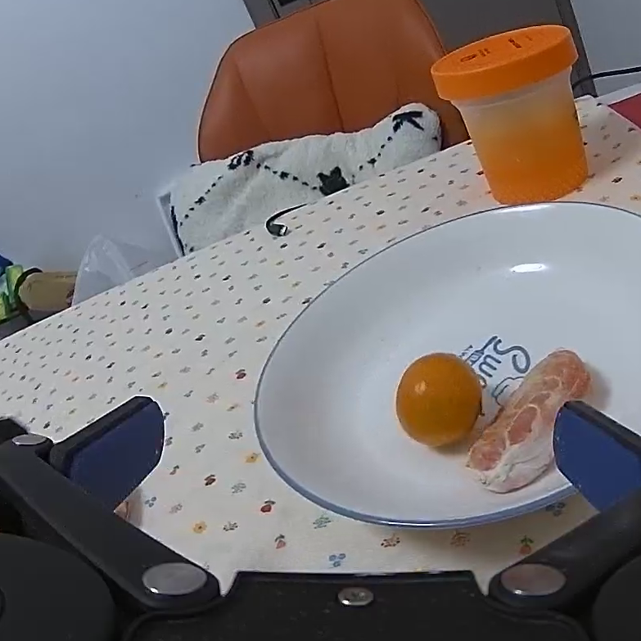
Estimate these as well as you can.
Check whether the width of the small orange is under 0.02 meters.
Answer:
no
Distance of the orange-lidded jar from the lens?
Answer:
roughly 0.37 meters
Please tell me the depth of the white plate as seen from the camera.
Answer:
roughly 0.33 meters
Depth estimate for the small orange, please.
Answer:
roughly 0.24 meters
